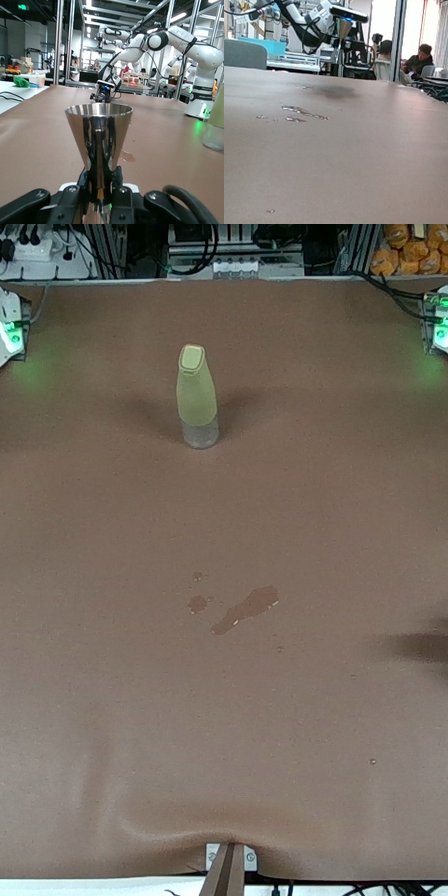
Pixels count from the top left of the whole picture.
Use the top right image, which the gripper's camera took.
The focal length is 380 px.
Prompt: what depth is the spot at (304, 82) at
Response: approx. 138.4 cm

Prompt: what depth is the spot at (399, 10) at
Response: approx. 180.6 cm

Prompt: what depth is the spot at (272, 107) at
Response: approx. 75.7 cm

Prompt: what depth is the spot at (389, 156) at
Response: approx. 45.8 cm

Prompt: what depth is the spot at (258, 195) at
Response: approx. 31.7 cm

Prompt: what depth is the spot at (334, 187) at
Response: approx. 34.3 cm

